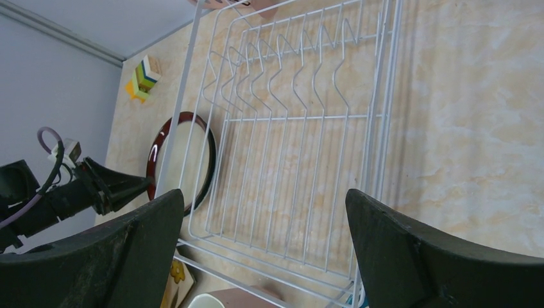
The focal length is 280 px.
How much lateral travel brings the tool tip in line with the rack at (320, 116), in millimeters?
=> 75 millimeters to the right
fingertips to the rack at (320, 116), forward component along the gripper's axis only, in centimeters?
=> About 22.4 centimeters
